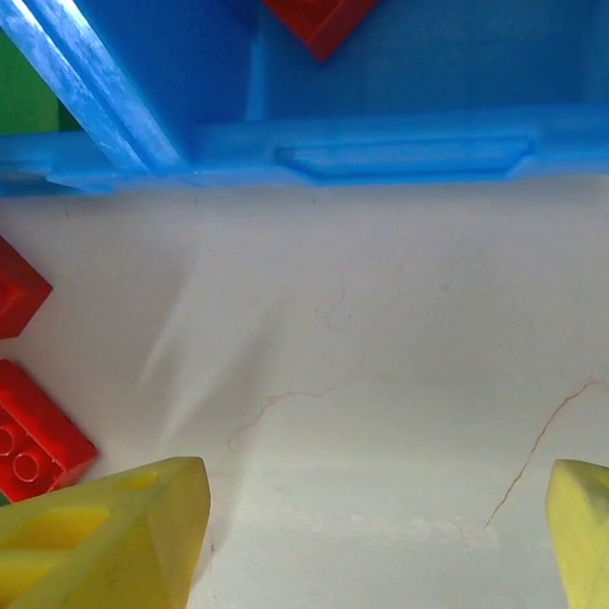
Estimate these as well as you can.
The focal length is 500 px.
vertical aim offset for the blue tray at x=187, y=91, gripper frame: up by 2.5 inches
measured fingertip distance to the green brick at x=20, y=102: 7.6 inches
distance from camera to the blue tray: 5.9 inches
the red lego at x=32, y=451 forward offset from the jaw tips along the gripper's axis: 3.6 inches
the blue tray left-right relation to gripper: left
